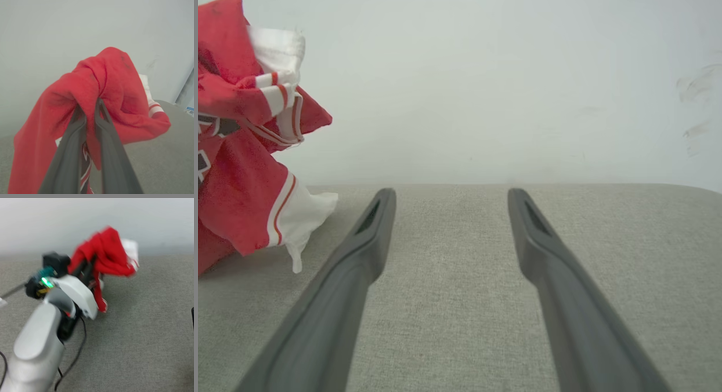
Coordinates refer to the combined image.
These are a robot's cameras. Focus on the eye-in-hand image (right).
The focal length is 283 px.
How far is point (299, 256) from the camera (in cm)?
30.8
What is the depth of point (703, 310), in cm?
23.7
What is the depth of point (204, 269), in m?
0.31
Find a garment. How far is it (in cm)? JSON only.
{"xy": [222, 149], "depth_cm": 23.9}
